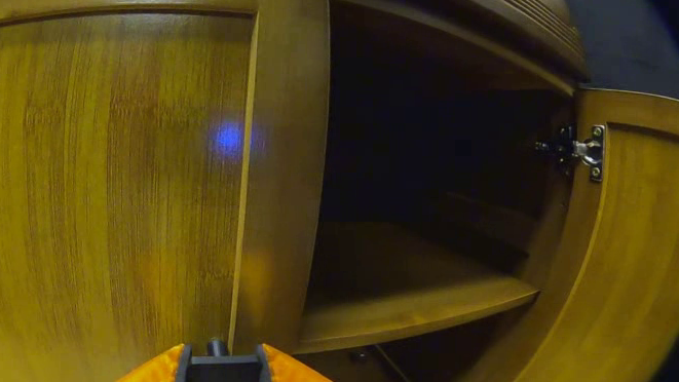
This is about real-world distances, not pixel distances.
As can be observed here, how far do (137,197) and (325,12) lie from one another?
11.4 cm

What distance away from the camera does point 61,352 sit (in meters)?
0.101

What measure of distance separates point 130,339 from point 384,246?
0.937ft

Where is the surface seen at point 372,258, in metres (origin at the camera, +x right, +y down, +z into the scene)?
(0.035, 0.073, 0.319)

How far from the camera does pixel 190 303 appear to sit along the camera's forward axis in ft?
0.408

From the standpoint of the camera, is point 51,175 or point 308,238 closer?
point 51,175

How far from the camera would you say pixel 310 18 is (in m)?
0.117

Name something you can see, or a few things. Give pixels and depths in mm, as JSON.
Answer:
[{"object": "shelf", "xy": [401, 290], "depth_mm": 248}]

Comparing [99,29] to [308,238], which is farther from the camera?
[308,238]

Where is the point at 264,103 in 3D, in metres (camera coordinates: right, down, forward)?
(-0.027, -0.038, 0.117)

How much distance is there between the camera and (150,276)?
11.4 centimetres

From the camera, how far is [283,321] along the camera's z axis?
0.142 metres

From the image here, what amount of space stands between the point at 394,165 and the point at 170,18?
0.420 m

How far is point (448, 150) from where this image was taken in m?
0.414

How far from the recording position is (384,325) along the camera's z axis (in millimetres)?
192

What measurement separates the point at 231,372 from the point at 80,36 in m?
0.159

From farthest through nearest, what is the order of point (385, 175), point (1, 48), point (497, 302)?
point (385, 175)
point (497, 302)
point (1, 48)

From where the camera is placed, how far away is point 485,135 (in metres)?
0.350
